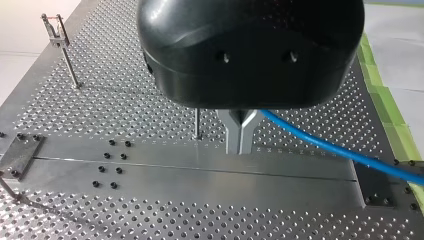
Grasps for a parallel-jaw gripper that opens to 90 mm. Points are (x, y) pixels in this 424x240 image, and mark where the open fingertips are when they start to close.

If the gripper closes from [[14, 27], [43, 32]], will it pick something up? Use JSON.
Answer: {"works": false, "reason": "finger_hits_object"}

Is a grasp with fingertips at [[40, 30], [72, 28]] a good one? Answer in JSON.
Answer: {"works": true}

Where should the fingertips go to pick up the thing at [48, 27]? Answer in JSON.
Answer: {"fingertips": [[40, 27], [71, 31]]}

